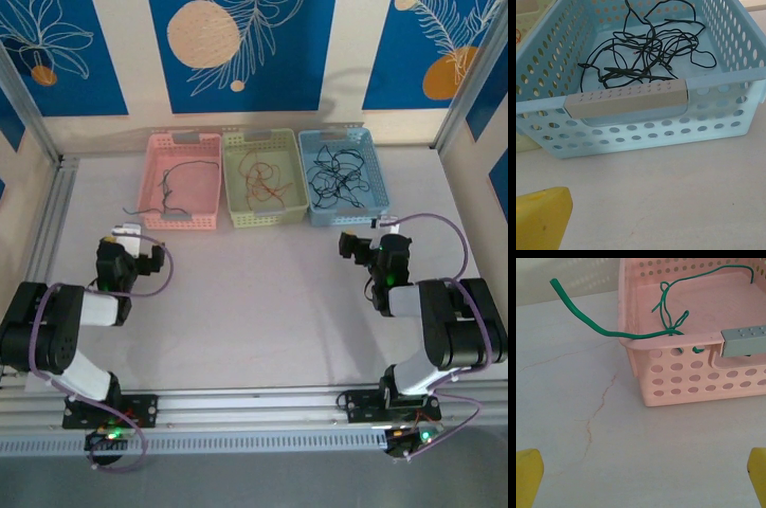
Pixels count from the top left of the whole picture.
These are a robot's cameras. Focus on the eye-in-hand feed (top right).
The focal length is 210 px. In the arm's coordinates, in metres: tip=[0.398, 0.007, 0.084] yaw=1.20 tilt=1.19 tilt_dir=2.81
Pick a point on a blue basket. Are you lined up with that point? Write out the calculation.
Blue basket: pixel (655, 138)
Where the gripper would land, going straight down: (682, 235)
Gap right in the image ≈ -0.020 m
Gap up in the image ≈ 0.075 m
Image right, in the arm's axes = (cos(yaw), sin(yaw)) = (cos(1.20), sin(1.20)) = (0.362, 0.932)
Image up, in the arm's axes = (-sin(yaw), cos(yaw)) = (-0.932, 0.362)
Move = gap right · image right + gap up · image up = -0.020 · (0.362, 0.932) + 0.075 · (-0.932, 0.362) = (-0.077, 0.009) m
New position = tip + move = (0.398, 0.007) + (-0.077, 0.009) = (0.321, 0.016) m
Length of the move = √((-0.077)² + 0.009²) = 0.078 m
Lined up (within 0.02 m)? 0.078 ≥ 0.02, so no
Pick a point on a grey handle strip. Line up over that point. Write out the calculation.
Grey handle strip: pixel (626, 99)
Where the gripper would land, going straight down: (682, 235)
Gap right in the image ≈ -0.029 m
Gap up in the image ≈ 0.062 m
Image right, in the arm's axes = (cos(yaw), sin(yaw)) = (cos(1.20), sin(1.20)) = (0.362, 0.932)
Image up, in the arm's axes = (-sin(yaw), cos(yaw)) = (-0.932, 0.362)
Move = gap right · image right + gap up · image up = -0.029 · (0.362, 0.932) + 0.062 · (-0.932, 0.362) = (-0.068, -0.005) m
New position = tip + move = (0.398, 0.007) + (-0.068, -0.005) = (0.330, 0.002) m
Length of the move = √((-0.068)² + (-0.005)²) = 0.068 m
Lined up already (within 0.02 m)? 0.068 ≥ 0.02, so no
